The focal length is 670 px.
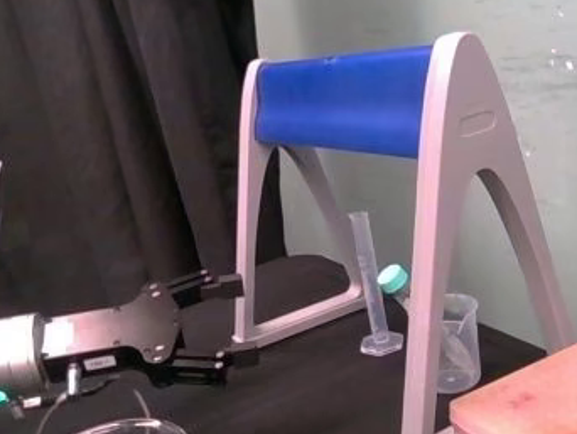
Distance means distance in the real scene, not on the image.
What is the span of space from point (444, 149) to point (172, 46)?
672 mm

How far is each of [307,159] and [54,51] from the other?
27.10 inches

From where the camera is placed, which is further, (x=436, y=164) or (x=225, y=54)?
(x=225, y=54)

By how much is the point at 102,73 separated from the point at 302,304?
0.566 meters

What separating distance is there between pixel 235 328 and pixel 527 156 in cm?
46.5

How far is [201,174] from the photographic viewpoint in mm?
1013

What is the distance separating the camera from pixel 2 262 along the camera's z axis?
49.62 inches

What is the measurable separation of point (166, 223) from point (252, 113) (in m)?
0.538

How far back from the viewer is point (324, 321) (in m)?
0.699

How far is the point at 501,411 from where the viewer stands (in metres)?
0.394

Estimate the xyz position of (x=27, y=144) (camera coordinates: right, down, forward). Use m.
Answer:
(-0.469, -0.128, 1.232)

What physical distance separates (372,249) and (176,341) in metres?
0.218

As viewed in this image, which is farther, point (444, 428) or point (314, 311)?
point (314, 311)

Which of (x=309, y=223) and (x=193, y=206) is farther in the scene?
(x=309, y=223)

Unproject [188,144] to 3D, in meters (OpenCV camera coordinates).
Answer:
(-0.148, -0.105, 1.005)

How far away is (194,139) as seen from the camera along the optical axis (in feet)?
3.289

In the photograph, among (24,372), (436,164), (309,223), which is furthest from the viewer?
(309,223)

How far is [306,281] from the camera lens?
2.718 feet

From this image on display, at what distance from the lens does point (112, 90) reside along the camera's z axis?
3.584 ft

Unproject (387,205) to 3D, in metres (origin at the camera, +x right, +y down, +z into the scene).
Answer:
(0.183, -0.020, 1.232)

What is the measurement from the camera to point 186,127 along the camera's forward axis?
100.0 cm

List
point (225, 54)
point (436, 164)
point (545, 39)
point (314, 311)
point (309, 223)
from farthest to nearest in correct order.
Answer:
point (309, 223) → point (225, 54) → point (545, 39) → point (314, 311) → point (436, 164)

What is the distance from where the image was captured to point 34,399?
46.6 centimetres
